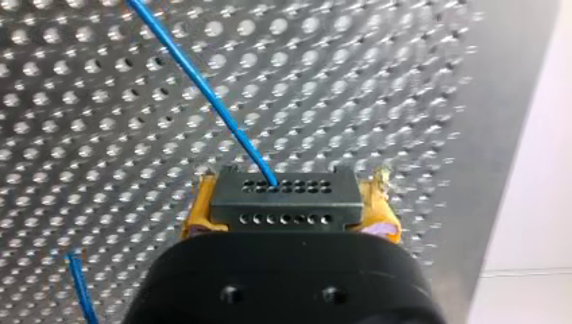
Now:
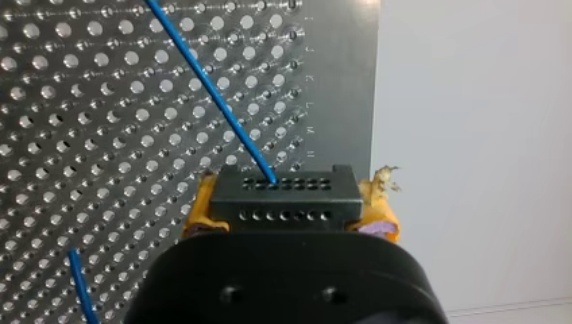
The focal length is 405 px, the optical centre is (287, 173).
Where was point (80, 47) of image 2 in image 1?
out of view
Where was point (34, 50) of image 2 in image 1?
out of view
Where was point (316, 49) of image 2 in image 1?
out of view
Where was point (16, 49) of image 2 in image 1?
out of view
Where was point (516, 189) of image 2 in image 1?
out of view
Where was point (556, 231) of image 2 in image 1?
out of view
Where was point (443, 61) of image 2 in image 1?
out of view
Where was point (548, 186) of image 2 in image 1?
out of view
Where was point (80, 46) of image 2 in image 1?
out of view
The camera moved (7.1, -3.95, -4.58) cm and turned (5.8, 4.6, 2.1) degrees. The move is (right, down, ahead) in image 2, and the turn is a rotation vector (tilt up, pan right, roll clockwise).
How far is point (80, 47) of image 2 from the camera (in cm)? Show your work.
Same point in image 1: out of view, so can't triangulate
Depth: about 28.0 cm
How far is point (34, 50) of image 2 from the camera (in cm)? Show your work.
Same point in image 1: out of view, so can't triangulate
Depth: about 27.8 cm
